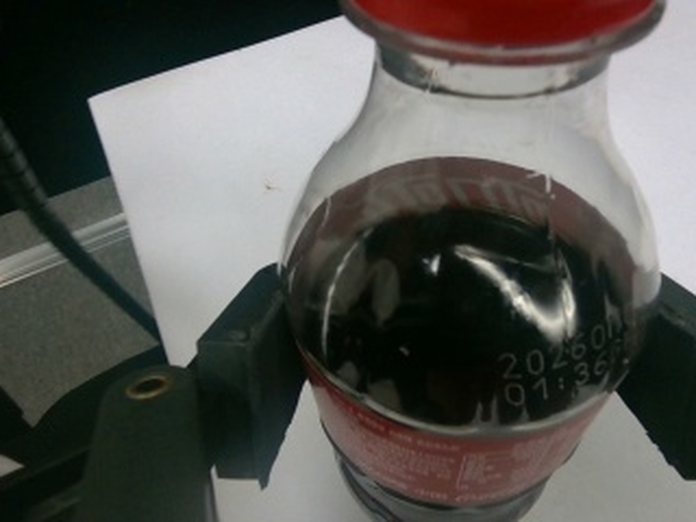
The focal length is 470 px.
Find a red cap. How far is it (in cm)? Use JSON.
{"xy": [479, 22], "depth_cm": 4.7}
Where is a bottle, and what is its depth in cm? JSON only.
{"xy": [470, 272], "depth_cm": 6.2}
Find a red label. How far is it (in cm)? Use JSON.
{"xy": [446, 470], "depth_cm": 7.3}
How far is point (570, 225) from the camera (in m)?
0.063
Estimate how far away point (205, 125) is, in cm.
34.6
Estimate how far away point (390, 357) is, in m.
0.066
